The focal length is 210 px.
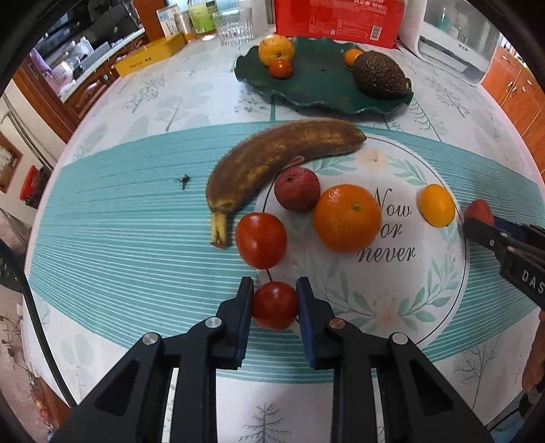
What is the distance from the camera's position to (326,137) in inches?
5.82

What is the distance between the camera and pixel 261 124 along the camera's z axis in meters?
0.194

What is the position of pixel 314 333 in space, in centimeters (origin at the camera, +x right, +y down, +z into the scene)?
(1.7, 4.0, 7.4)

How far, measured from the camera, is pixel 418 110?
0.646ft

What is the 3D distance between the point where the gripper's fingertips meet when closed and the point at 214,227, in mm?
56

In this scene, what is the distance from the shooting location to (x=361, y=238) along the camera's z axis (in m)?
0.118

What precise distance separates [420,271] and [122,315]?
9.78 inches

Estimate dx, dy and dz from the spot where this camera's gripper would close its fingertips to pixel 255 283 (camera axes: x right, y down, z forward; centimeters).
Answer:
(-1.0, 0.1, 1.0)

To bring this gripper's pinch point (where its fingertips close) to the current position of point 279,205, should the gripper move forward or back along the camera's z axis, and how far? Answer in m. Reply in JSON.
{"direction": "forward", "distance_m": 0.029}

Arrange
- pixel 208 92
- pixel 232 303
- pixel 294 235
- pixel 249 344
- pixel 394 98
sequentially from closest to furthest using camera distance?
1. pixel 232 303
2. pixel 249 344
3. pixel 294 235
4. pixel 394 98
5. pixel 208 92

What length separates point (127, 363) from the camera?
0.048 metres

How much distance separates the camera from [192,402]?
4.0 centimetres

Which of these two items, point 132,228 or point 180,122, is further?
point 180,122

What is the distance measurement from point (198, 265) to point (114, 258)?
0.093 m

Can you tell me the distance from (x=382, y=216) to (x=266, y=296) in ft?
0.363

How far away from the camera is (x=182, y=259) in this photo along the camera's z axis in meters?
0.150

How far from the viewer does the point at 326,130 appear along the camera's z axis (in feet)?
0.483

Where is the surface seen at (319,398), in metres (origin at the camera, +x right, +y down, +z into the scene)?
(0.033, 0.115, 0.108)

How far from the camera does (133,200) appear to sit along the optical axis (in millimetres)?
176

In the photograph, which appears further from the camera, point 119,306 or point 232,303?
point 119,306

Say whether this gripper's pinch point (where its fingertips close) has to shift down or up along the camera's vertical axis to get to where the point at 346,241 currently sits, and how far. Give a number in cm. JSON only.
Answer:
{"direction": "up", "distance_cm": 2.8}

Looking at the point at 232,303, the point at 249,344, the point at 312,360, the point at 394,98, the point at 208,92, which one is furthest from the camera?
the point at 208,92

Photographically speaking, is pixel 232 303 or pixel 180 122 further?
pixel 180 122

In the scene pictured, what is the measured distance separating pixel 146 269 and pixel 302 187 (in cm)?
13.8

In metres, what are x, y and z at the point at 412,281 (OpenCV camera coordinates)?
(0.107, 0.038, 0.130)

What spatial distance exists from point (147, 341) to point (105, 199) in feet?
0.666

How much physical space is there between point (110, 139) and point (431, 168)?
1.375ft
